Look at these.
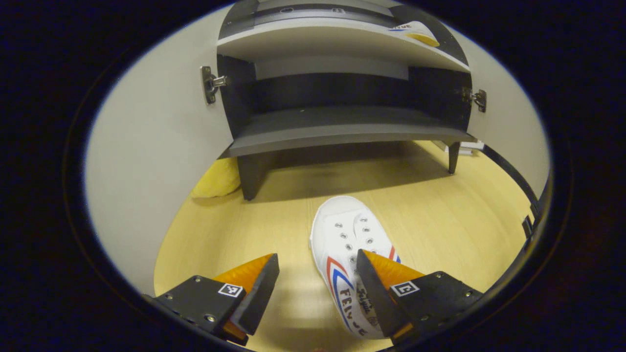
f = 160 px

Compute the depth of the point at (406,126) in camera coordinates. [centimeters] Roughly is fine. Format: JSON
{"answer_cm": 20}
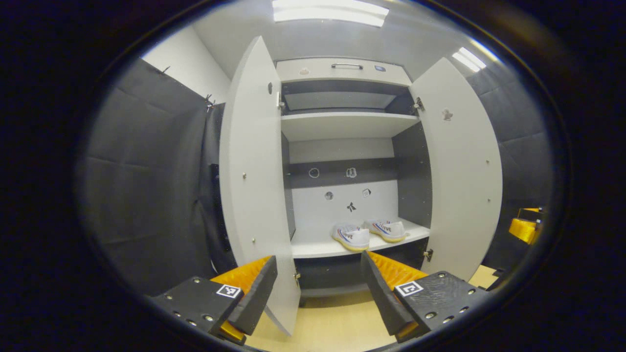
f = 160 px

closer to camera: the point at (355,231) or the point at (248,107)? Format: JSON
{"answer": "point at (248,107)"}
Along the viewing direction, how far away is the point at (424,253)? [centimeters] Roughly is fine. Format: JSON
{"answer_cm": 41}
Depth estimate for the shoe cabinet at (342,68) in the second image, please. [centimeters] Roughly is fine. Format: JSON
{"answer_cm": 43}
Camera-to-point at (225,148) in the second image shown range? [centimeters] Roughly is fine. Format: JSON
{"answer_cm": 16}
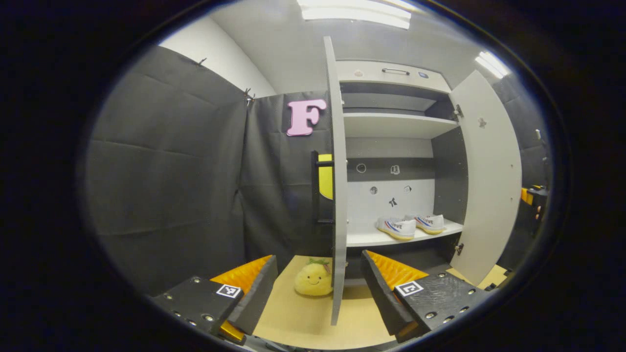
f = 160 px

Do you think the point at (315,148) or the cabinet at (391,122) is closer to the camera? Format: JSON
{"answer": "cabinet at (391,122)"}
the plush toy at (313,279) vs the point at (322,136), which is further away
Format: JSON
{"answer": "point at (322,136)"}
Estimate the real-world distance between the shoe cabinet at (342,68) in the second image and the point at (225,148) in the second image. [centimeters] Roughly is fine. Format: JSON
{"answer_cm": 54}
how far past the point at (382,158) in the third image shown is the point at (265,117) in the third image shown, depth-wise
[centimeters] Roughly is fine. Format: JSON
{"answer_cm": 41}
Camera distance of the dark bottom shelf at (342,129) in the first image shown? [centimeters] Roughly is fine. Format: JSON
{"answer_cm": 19}
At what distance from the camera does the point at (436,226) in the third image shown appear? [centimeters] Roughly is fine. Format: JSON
{"answer_cm": 36}
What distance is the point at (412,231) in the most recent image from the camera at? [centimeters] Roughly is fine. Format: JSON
{"answer_cm": 39}
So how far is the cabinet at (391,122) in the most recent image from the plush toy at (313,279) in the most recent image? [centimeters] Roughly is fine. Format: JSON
{"answer_cm": 83}
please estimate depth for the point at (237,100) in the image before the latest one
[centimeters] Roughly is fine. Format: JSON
{"answer_cm": 17}
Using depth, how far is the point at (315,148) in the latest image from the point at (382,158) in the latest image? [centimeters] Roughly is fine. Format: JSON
{"answer_cm": 51}
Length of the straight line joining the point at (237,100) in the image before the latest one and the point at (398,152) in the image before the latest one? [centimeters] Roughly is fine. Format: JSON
{"answer_cm": 73}
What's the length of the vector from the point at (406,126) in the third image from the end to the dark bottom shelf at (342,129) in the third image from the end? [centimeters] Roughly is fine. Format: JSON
{"answer_cm": 11}
